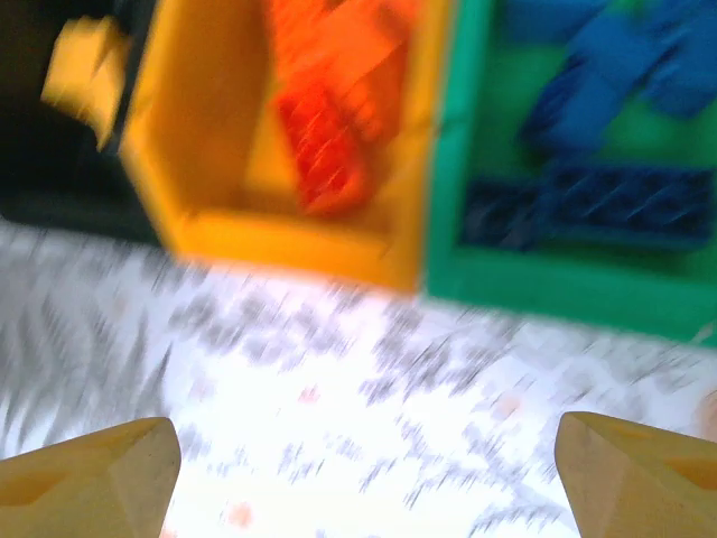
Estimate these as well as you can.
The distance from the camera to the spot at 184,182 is 0.195 meters.
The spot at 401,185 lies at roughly 0.148 meters from the camera.
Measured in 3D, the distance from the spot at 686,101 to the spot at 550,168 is 0.060 meters.
